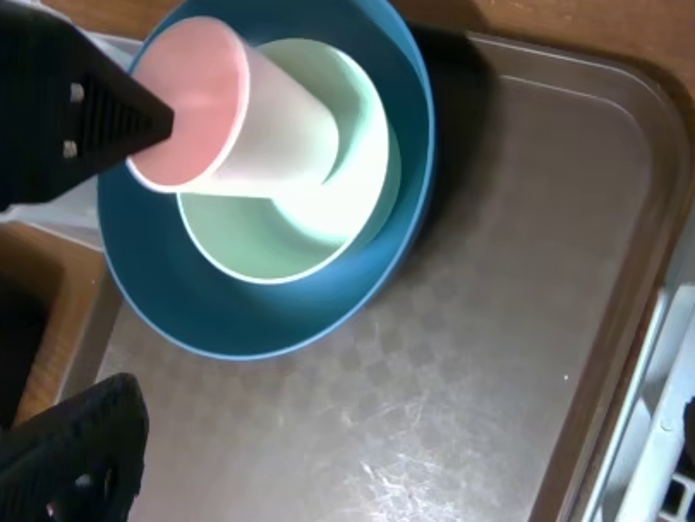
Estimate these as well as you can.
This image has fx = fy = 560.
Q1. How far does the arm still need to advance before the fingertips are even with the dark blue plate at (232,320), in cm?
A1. 17.2

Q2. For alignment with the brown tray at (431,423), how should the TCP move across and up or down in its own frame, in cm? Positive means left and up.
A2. -1.0, -13.3

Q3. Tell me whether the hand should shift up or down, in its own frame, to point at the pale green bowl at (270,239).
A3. down

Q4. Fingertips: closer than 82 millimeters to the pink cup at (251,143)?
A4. nope

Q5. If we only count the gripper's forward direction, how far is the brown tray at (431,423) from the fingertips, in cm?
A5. 13.4

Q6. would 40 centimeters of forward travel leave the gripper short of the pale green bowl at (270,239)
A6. nope

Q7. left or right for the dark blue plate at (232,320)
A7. left

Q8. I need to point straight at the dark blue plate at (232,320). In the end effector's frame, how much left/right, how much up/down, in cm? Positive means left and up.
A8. 9.4, -10.0

